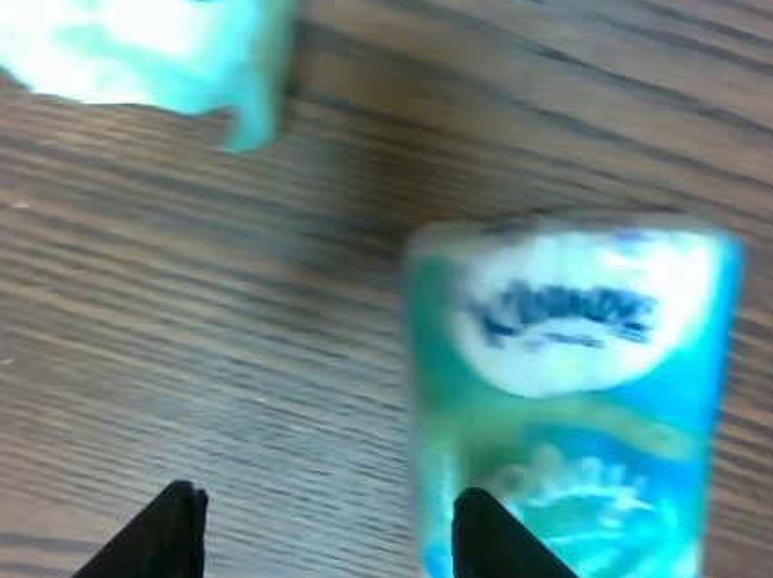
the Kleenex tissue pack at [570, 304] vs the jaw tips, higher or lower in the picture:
higher
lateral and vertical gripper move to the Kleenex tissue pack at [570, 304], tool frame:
right by 35 mm and up by 32 mm
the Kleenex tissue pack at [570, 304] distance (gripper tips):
49 mm
